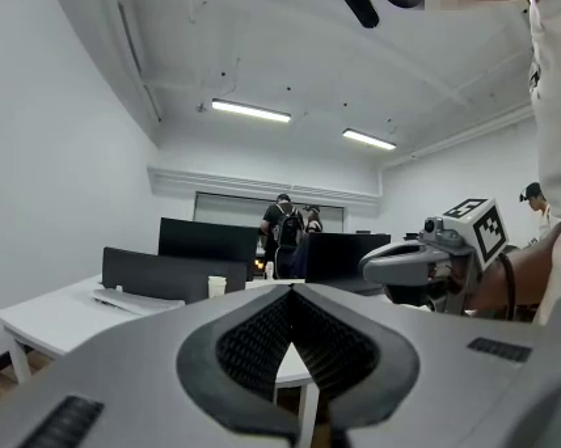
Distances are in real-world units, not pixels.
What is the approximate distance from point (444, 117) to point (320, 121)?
261.1 cm

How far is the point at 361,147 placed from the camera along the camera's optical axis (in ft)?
14.599

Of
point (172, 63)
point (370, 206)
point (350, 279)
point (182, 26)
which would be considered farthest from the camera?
point (370, 206)

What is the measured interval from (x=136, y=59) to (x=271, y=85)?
2.206 meters

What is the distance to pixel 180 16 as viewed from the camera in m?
1.461

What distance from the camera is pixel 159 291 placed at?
1.029 m

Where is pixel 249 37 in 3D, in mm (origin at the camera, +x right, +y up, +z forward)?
(-432, 2369, 1839)

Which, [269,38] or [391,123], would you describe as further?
[391,123]

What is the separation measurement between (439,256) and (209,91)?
359.1cm

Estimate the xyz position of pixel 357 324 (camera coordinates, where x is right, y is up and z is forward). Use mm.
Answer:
(27, -38, 68)

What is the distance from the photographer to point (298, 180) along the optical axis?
4.284 meters

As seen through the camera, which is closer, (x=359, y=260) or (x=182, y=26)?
(x=359, y=260)

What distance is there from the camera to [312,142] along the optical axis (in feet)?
14.288

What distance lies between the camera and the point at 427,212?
3.438 metres

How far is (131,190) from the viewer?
2723 mm

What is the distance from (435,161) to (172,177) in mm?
5380

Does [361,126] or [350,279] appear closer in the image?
[350,279]

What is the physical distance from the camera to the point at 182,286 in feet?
3.496

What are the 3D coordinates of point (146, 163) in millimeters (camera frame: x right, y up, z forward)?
(-2480, 1023, 3128)

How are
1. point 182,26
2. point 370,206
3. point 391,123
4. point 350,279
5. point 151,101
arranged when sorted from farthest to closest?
point 370,206
point 391,123
point 151,101
point 182,26
point 350,279

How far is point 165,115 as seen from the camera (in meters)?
3.589

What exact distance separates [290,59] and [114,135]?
261.5 cm

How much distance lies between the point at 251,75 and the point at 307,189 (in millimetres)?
2427
